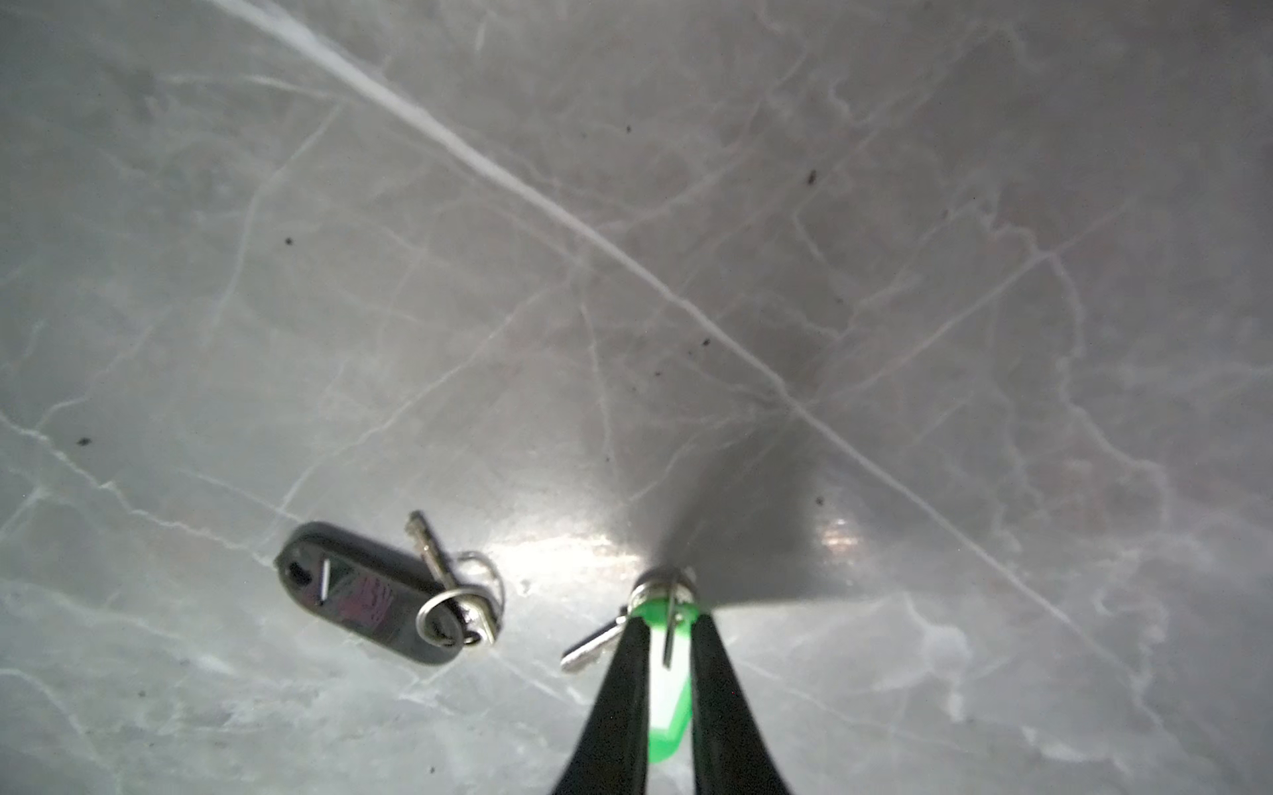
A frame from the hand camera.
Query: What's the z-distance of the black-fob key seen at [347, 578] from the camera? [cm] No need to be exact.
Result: 11 cm
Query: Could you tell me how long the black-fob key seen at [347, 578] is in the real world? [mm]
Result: 48 mm
